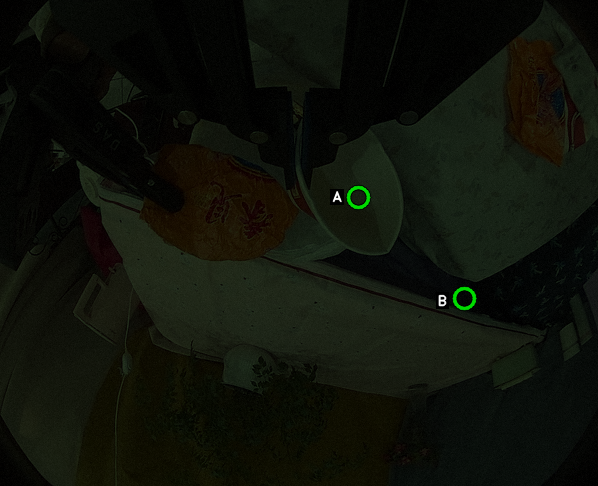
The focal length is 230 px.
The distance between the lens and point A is 14.1 cm.
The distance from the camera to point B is 59.4 cm.
